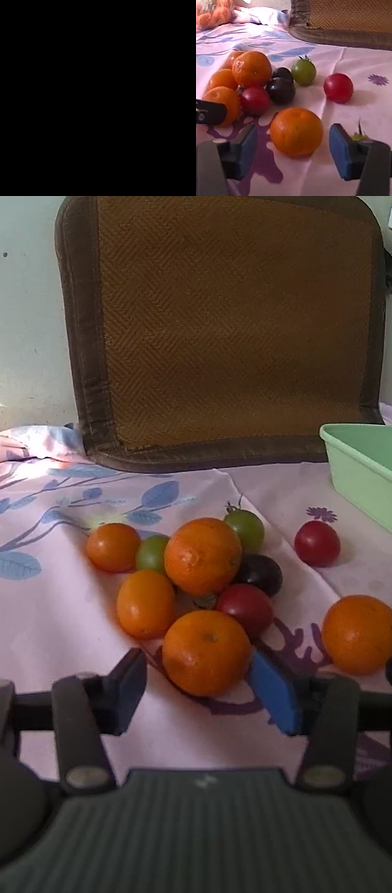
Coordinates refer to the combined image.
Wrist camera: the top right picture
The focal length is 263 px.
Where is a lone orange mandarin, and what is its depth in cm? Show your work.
Location: (297, 131)
Opposite edges: (270, 125), (322, 140)
Size in the image = sqrt((322 - 270)^2 + (140 - 125)^2) = 54 px
Actual size ≈ 4.2 cm
Distance = focal length * actual size / size in the image = 263 * 4.2 / 54 = 20.5 cm
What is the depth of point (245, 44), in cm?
40.0
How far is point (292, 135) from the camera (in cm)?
18.9
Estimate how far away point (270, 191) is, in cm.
17.0
